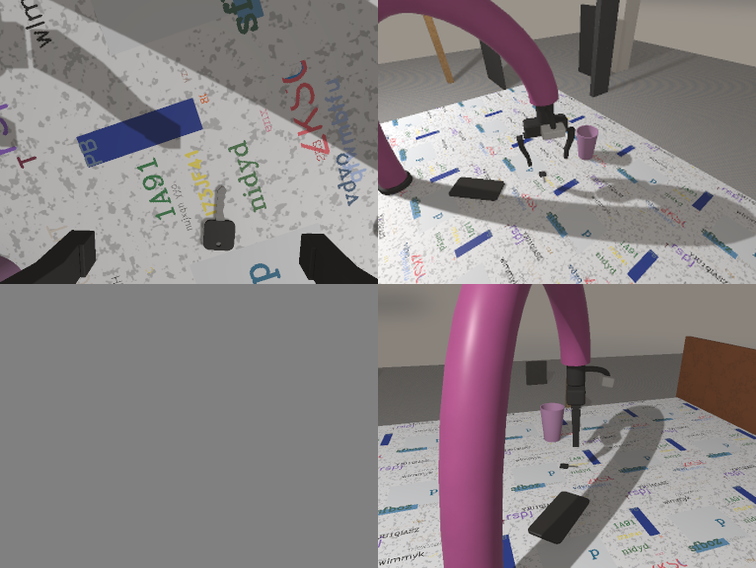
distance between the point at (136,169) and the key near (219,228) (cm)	7.6
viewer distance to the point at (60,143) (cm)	23.2
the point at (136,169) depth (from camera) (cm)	23.3
